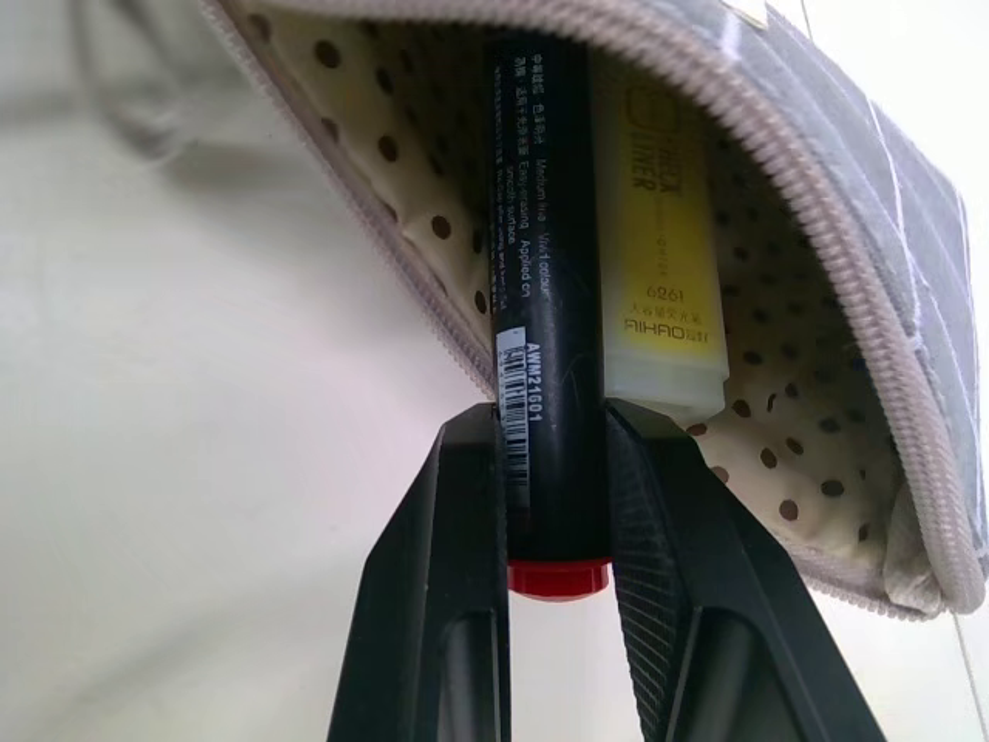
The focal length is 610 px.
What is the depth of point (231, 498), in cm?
12.6
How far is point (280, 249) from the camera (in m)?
0.134
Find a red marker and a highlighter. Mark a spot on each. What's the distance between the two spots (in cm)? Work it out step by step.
Red marker: pixel (541, 294), depth ≈ 9.3 cm
Highlighter: pixel (660, 248), depth ≈ 10.4 cm
Difference in the image plane ≈ 2.3 cm
Depth difference = 10.4 - 9.3 = 1.1 cm
Total distance = √(difference in the image plane² + depth difference²) = √(2.3² + 1.1²) = 2.5 cm
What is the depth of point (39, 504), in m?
0.111
